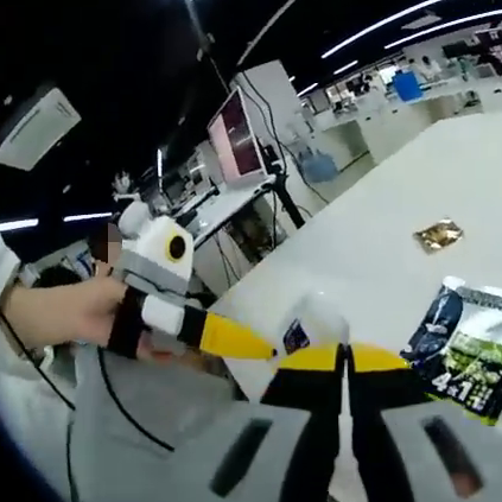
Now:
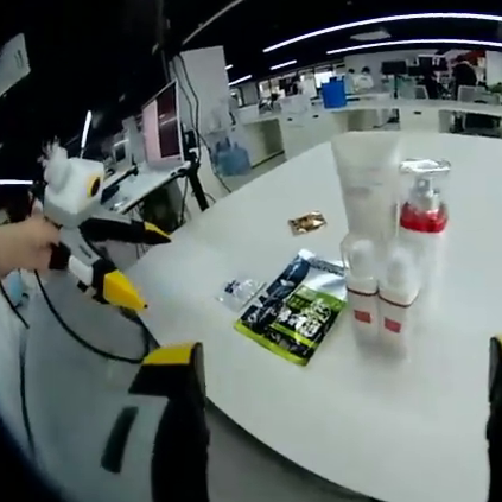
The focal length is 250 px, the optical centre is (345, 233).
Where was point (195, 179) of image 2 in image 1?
[283, 193]
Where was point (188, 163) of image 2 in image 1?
[272, 176]
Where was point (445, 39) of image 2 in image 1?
[494, 11]
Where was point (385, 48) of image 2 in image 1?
[438, 32]
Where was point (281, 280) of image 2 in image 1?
[427, 325]
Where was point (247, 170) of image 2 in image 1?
[335, 175]
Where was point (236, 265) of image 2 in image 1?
[357, 302]
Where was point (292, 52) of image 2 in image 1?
[351, 53]
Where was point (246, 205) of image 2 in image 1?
[351, 218]
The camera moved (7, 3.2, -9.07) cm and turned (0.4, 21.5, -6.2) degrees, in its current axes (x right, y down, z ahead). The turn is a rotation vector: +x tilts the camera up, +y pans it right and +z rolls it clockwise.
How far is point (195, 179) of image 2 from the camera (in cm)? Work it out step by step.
Match in image 1: (283, 193)
Lens distortion: too large to triangulate
Estimated depth ≈ 73.0 cm
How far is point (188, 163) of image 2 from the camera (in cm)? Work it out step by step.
Match in image 1: (272, 176)
Lens distortion: too large to triangulate
Estimated depth ≈ 56.7 cm
